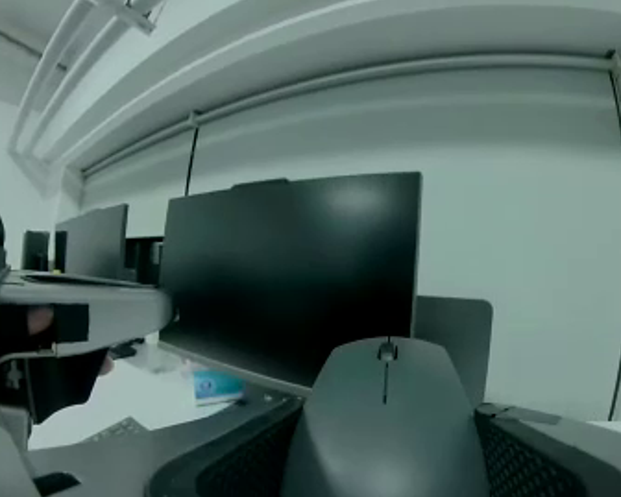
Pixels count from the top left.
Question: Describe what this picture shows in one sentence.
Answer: A wide-angle view of a white desk area with a grey computer mouse held up close to the camera, dark monitors behind it, and part of another device with a person's fingers at the left.

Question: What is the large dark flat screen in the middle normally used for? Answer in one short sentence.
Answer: It is used to display images and text from a computer.

Question: What's the straight distance from the mouse located at x=389, y=459 over to the spot at x=305, y=176 (cm)? Tell me briefly.
Answer: They're about 94.9 centimeters apart.

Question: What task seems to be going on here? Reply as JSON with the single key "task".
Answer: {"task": "holding or moving a computer mouse with a gripper"}

